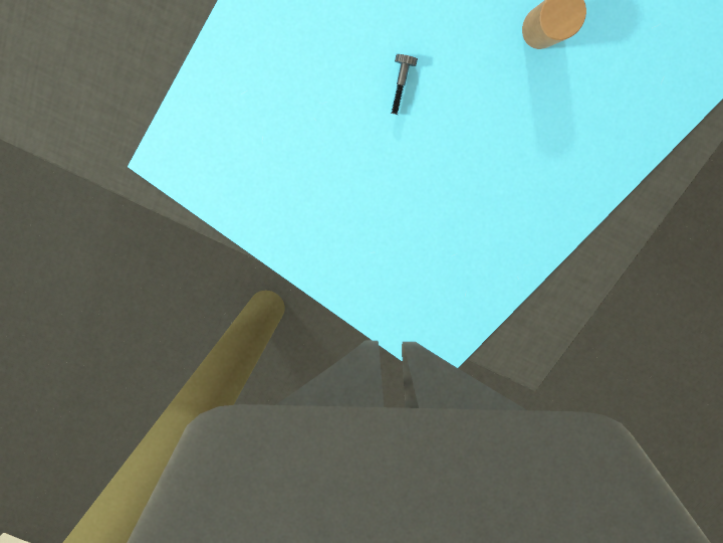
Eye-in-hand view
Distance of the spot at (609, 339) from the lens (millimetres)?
The depth is 1107 millimetres.
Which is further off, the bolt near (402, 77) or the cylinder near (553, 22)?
Farther: the bolt
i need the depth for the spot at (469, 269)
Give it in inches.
Its depth is about 13.5 inches.
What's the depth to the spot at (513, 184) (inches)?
About 12.6 inches from the camera.
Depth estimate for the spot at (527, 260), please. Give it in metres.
Estimated at 0.337 metres.
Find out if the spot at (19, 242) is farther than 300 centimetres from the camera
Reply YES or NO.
NO
